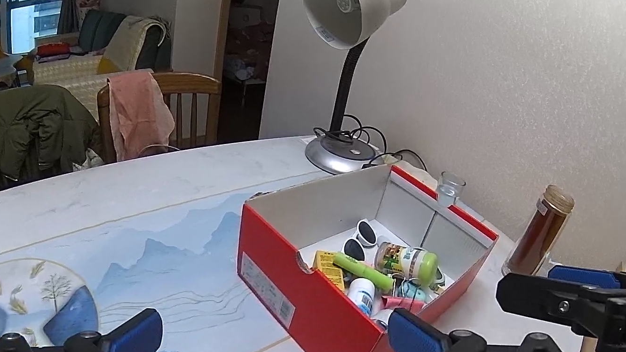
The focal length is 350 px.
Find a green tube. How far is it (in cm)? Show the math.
Position in the image: (379, 280)
Opposite edges: (334, 257), (392, 287)
Apparent size = √((392 − 334)² + (287 − 257)²) = 65 px
Real size ≈ 8.3 cm
Distance = focal length × real size / apparent size = 350 × 8.3 / 65 = 44.7 cm
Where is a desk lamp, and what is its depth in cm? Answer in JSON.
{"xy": [345, 6], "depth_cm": 48.2}
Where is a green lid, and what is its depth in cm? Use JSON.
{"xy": [429, 263], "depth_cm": 41.8}
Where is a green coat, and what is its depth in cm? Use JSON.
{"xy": [29, 133], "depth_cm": 97.7}
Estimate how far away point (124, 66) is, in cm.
185.1
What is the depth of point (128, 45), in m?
1.844
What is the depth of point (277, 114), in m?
1.257
